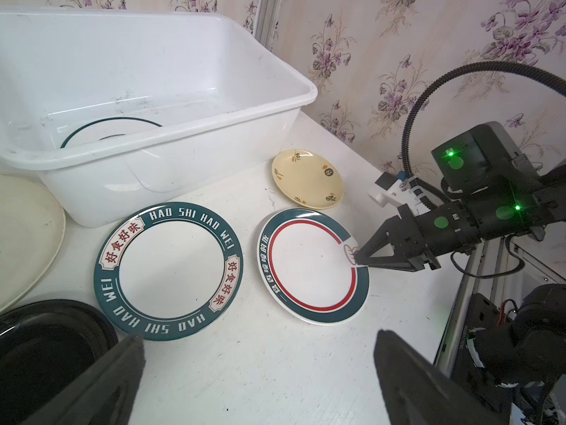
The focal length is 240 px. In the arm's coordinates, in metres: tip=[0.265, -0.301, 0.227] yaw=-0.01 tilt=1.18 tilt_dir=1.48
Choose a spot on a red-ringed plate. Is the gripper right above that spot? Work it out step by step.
Red-ringed plate: pixel (312, 265)
Going straight down, the gripper lands at: (218, 398)
Error right in the picture ≈ 0.131 m
Error up in the picture ≈ 0.160 m
Picture right, in the arm's axes = (cos(yaw), sin(yaw)) = (cos(-0.01), sin(-0.01)) = (1.000, -0.010)
Picture up, in the arm's axes = (-sin(yaw), cos(yaw)) = (0.010, 1.000)
Move = error right · picture right + error up · picture up = 0.131 · (1.000, -0.010) + 0.160 · (0.010, 1.000) = (0.133, 0.159) m
New position = tip + move = (0.265, -0.301) + (0.133, 0.159) = (0.398, -0.142) m
Length of the move = √(0.133² + 0.159²) = 0.207 m
Lined up (within 0.02 m)? 0.207 ≥ 0.02, so no
